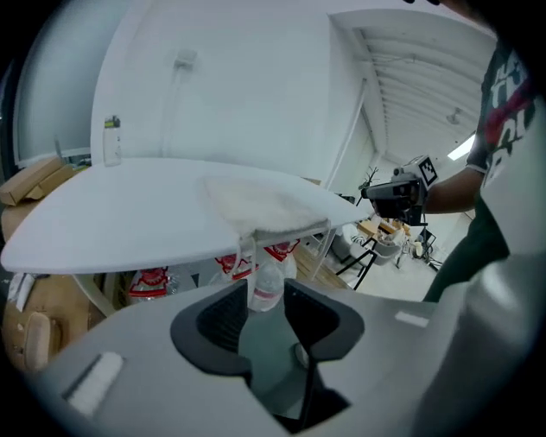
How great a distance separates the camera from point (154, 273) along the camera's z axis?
11.66 inches

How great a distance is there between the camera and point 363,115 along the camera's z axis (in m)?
1.916

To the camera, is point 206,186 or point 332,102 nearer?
point 206,186

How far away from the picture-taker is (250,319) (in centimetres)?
69.6

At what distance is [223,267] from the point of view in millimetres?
442

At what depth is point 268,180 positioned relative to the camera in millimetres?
571

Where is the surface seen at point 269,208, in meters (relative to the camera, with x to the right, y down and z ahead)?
(-0.008, -0.020, 0.259)

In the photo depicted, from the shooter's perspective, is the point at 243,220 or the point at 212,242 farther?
the point at 243,220

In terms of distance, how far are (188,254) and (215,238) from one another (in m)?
0.045

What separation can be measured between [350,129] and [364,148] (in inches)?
76.63

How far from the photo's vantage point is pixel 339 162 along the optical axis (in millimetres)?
1770

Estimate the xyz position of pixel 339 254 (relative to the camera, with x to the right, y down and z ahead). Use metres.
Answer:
(1.142, 0.614, 2.060)

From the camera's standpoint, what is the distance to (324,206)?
0.459 m

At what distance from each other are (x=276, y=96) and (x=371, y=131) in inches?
142.82

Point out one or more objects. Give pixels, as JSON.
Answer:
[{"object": "small bottle", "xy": [111, 141]}, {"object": "water bottle", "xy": [266, 288]}]

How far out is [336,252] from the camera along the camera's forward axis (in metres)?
2.112

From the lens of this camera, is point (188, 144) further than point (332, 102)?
No

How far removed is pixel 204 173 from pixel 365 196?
494 mm
